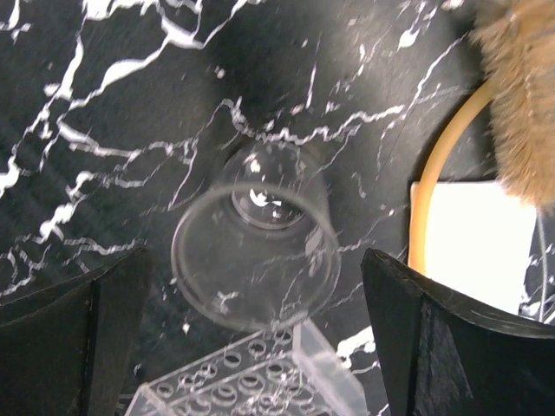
- Please report the distance between the lens and the surface at (286, 286). (Unit: cm) Answer in JSON.
- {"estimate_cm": 21.0}
- Which lies at a shorter distance from the camera: the surface at (242, 375) or the surface at (25, 361)? Answer in JSON.
- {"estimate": "surface at (25, 361)"}
- distance from camera to the surface at (428, 256) in cm? Answer in JSON.
- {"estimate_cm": 19.3}
- How far away does the surface at (486, 20) sit from the point where this was shot in cm? Answer in JSON.
- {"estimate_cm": 13.8}
- Range to the surface at (341, 29) in cm? Answer in JSON.
- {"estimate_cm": 15.8}
- If you measured straight from the surface at (284, 269) to the surface at (486, 20) with a ruler, what would you get in cm? Answer in JSON.
- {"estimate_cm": 14.4}
